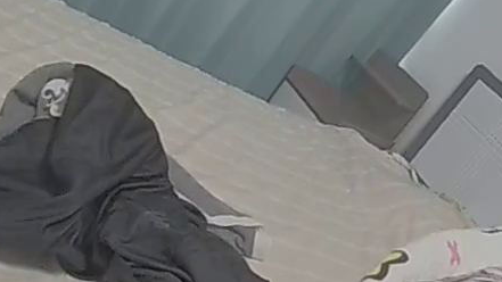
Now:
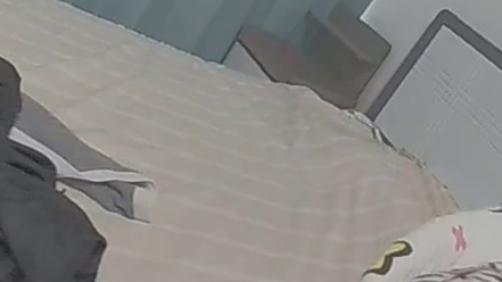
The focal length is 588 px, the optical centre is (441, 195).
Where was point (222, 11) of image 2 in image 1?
[277, 53]
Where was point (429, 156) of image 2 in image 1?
[464, 199]
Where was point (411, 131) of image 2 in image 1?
[446, 174]
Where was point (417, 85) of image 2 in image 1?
[452, 133]
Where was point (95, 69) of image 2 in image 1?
[189, 115]
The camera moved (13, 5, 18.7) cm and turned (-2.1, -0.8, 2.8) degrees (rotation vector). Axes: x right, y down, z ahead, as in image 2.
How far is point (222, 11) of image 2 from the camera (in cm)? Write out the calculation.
Same point in image 1: (277, 53)
Lens distortion: too large to triangulate
Estimated depth ≈ 177.1 cm
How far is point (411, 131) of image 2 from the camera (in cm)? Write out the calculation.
Same point in image 1: (446, 174)
Lens distortion: small
Corrected for the turn = (446, 174) rotated by (2.1, 0.8, -2.8) degrees = (453, 152)
Shift in x = 453 - 411 = 42 px
Pixels from centre = 453 - 441 = 12 px
Depth = (focal length × move right - pixels from centre × move ahead) / shift = (588 × 13 - 12 × 18.7) / 42 = (7644 - 224.4) / 42 = 7419.6 / 42 = 176.7 cm
